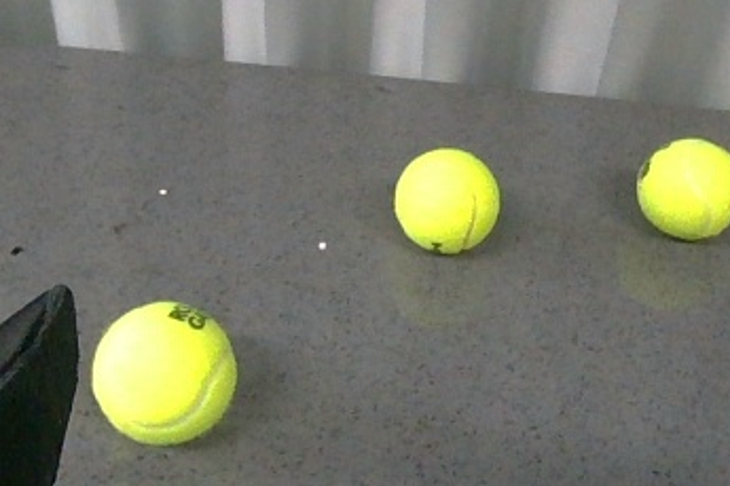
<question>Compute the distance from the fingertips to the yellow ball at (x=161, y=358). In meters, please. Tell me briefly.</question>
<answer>Looks like 0.296 metres.</answer>
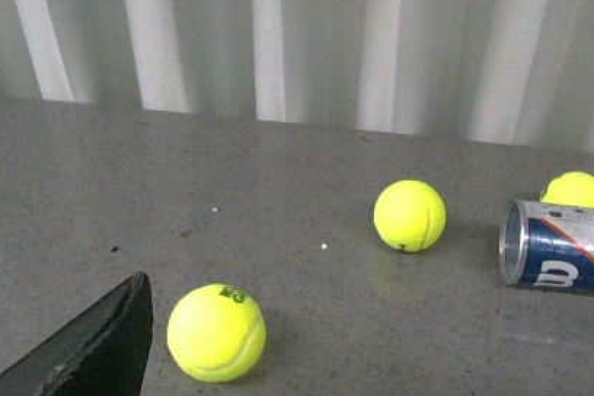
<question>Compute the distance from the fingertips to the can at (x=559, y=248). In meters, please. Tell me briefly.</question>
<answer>Looks like 0.413 metres.</answer>
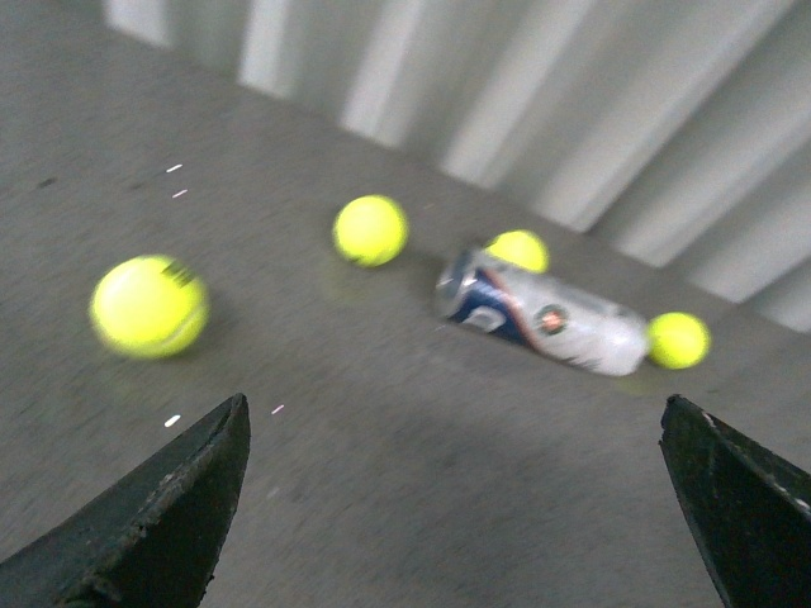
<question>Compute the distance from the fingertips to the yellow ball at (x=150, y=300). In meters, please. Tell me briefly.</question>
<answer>Looks like 0.265 metres.</answer>
